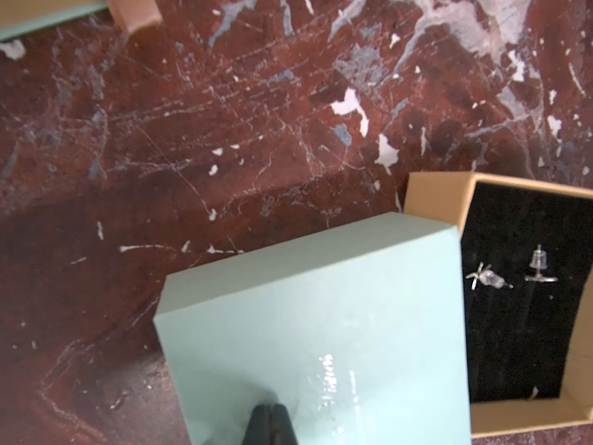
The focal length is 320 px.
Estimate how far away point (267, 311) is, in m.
0.087
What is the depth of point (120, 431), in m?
0.123
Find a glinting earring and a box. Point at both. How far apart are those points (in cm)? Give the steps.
Glinting earring: at (485, 274), depth ~ 12.7 cm
Box: at (320, 323), depth ~ 9.2 cm
Offset across the image ~ 7.2 cm
Depth offset = 12.7 - 9.2 = 3.5 cm
Distance = sqrt(offset across the image**2 + depth offset**2) = sqrt(7.2**2 + 3.5**2) = 8.0 cm
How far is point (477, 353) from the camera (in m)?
0.133
